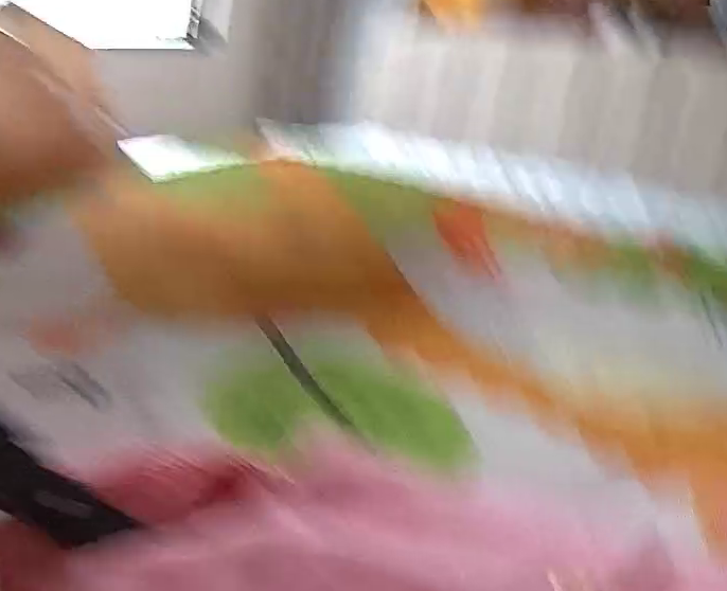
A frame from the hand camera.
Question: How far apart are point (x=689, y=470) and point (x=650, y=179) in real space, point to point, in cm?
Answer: ~131.7 cm

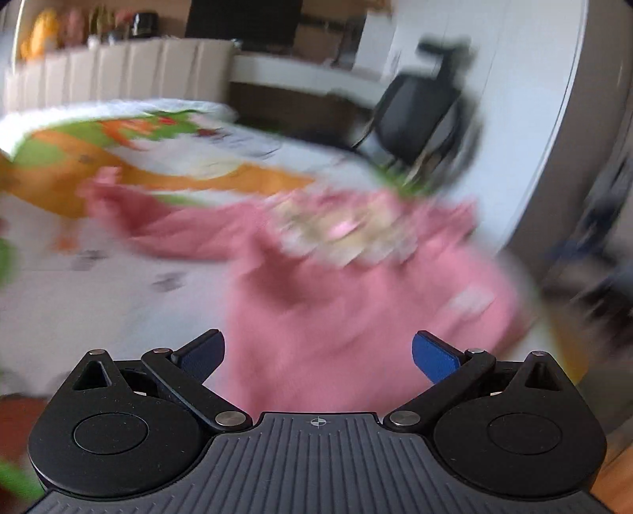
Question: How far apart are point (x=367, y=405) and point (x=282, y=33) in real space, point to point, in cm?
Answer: ~205.9 cm

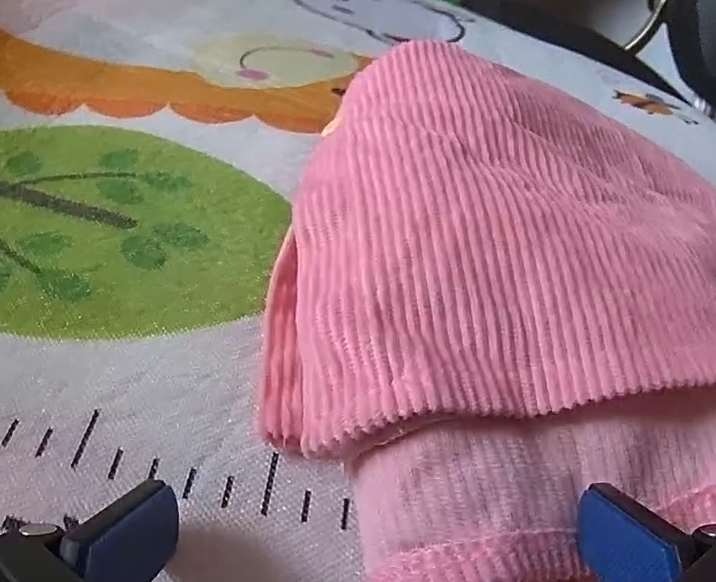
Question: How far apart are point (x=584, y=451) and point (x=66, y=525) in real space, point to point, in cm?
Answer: ~11.8 cm

